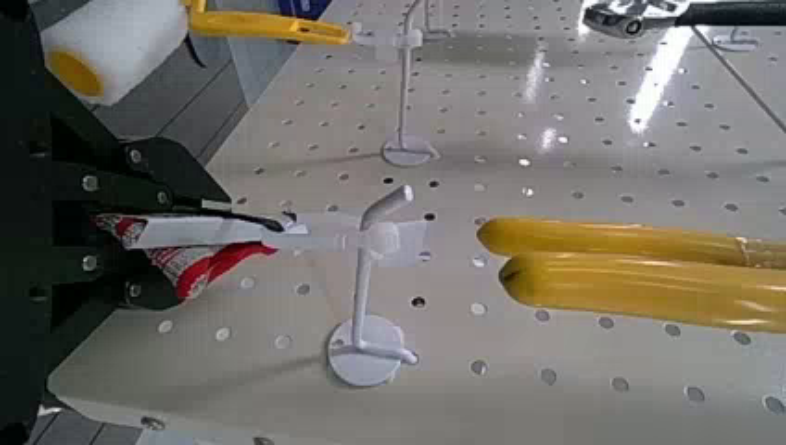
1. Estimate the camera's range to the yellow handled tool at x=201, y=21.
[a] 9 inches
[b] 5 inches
[a] 9 inches
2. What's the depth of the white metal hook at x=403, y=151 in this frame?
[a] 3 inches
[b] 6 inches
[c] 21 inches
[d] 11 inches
[d] 11 inches
